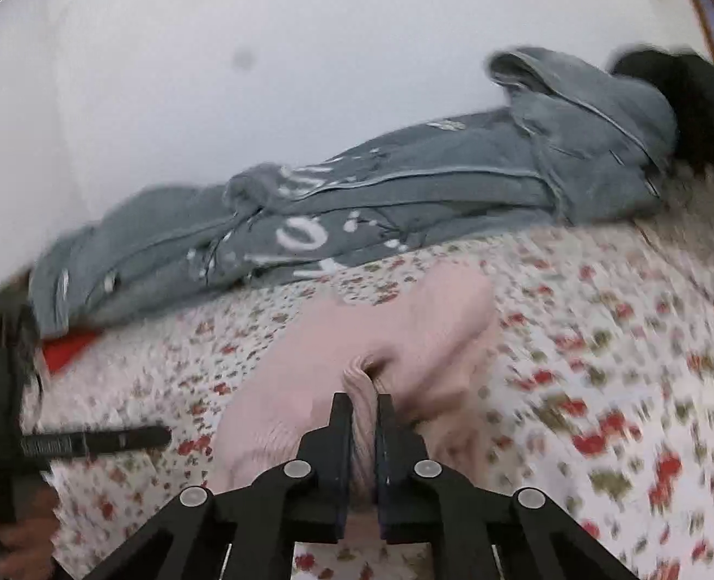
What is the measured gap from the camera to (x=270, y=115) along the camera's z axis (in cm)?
82.9

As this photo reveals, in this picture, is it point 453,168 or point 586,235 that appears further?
point 453,168

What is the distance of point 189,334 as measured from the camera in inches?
22.71

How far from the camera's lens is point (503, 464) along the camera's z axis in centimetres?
16.5

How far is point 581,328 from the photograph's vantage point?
25.1 centimetres

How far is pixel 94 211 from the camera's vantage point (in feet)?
3.44

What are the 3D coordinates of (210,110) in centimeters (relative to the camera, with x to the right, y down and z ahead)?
(-43.6, -54.7, 83.7)

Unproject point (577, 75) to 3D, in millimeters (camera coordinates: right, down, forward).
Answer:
(395, -404, 420)

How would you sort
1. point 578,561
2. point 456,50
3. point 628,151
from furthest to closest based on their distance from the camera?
point 456,50 > point 628,151 > point 578,561

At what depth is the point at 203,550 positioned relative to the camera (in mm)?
49

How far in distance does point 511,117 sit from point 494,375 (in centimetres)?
54.8

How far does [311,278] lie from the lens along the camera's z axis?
2.026 feet

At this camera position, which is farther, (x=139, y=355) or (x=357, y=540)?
(x=139, y=355)

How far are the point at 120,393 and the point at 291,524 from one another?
0.54 metres

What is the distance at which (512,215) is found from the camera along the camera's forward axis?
0.53m

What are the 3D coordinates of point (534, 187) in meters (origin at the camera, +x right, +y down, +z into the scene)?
(0.297, -0.179, 0.494)

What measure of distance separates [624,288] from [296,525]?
38.1cm

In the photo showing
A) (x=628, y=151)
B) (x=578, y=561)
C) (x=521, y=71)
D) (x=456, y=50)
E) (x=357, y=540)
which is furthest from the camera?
(x=456, y=50)

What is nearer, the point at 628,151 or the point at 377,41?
the point at 628,151

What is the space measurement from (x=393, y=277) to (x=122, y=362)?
1.867 ft

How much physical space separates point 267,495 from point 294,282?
0.58 meters

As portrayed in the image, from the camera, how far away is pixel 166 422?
0.32 metres

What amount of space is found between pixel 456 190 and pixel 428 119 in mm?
382
